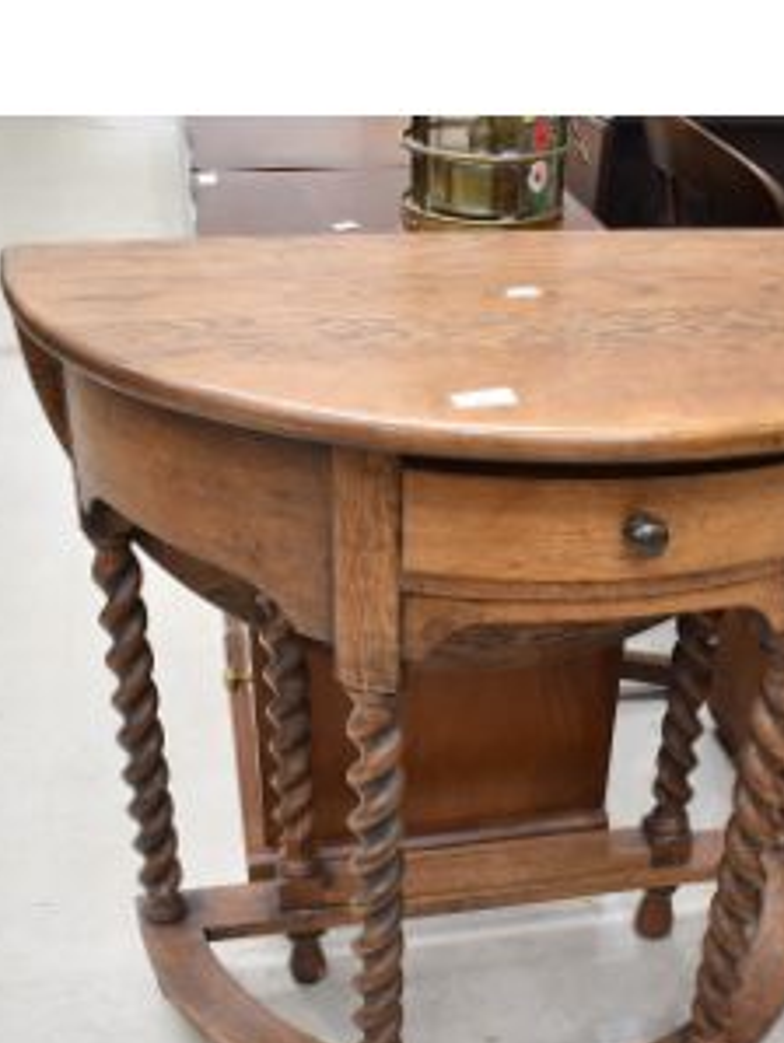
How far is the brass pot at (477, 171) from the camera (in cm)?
170.7
